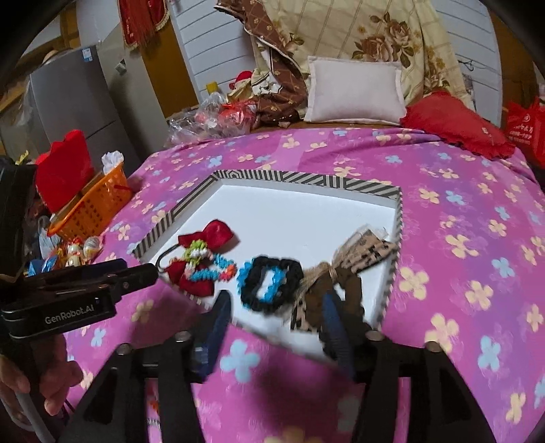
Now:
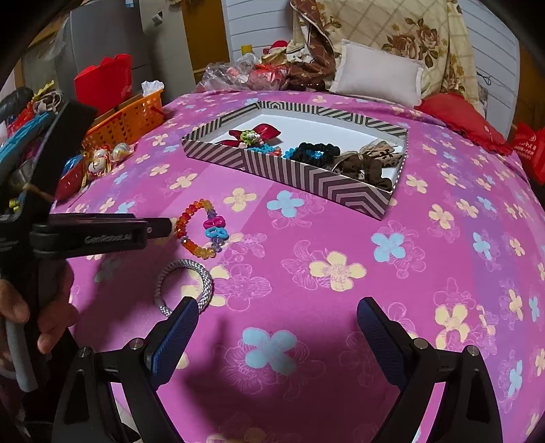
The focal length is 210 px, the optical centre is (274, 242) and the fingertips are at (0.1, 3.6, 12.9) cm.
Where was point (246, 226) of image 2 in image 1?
[201, 391]
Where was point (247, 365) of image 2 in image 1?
out of view
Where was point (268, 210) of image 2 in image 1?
[221, 372]
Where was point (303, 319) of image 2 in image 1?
out of view
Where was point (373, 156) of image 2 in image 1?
[352, 264]
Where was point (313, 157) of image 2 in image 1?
[264, 301]
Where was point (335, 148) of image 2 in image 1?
[296, 265]
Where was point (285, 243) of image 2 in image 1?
[240, 417]
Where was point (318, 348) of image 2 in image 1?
out of view
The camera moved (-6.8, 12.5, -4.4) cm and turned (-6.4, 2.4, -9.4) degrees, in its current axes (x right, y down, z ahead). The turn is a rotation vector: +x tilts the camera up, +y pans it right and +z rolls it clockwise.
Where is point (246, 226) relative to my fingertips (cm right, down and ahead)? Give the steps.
In image 1: (201, 391)
Lens distortion: too large to triangulate
Depth by eye ≈ 20.7 cm
Right of the camera = (x - centre x) * depth / focal length = (246 - 274) * 20.7 / 210 = -2.8 cm
Down from the camera = (y - centre y) * depth / focal length = (226 - 242) * 20.7 / 210 = -1.6 cm
Offset = (right, down, depth) - fingertips = (-2.8, -1.6, 20.7) - (0.1, 3.6, 12.9) = (-2.9, -5.2, 7.8) cm
Would the fingertips close on that exact spot? no
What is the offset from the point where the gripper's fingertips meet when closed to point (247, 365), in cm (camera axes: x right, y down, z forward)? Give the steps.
In image 1: out of view, so can't triangulate
Depth by eye ≈ 12.5 cm
Right of the camera ≈ -1.9 cm
Down from the camera ≈ 8.4 cm
Offset = (right, down, depth) - fingertips = (-1.9, 8.4, 12.5) - (0.1, 3.6, 12.9) = (-2.0, 4.8, -0.4) cm
Would the fingertips close on that exact spot? no
